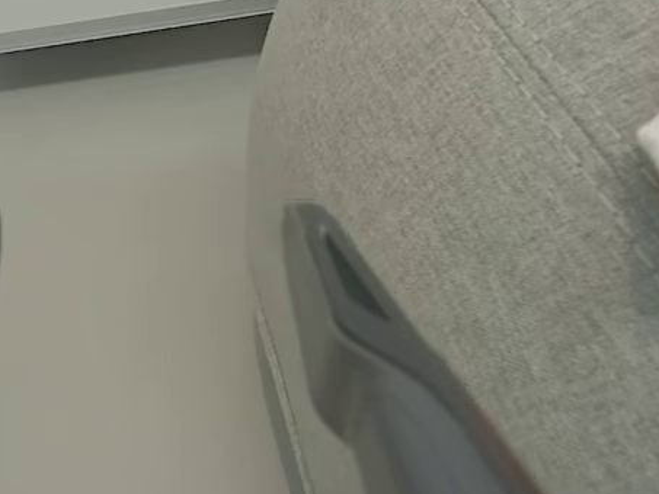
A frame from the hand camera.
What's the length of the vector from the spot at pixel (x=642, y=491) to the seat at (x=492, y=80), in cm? roughly 9.0 centimeters
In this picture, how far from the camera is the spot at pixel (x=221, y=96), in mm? Its depth is about 605 millimeters.
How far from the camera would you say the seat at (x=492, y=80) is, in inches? Approximately 7.2 inches.
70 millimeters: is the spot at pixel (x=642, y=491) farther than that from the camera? Yep
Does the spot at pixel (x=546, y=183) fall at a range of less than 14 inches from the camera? Yep
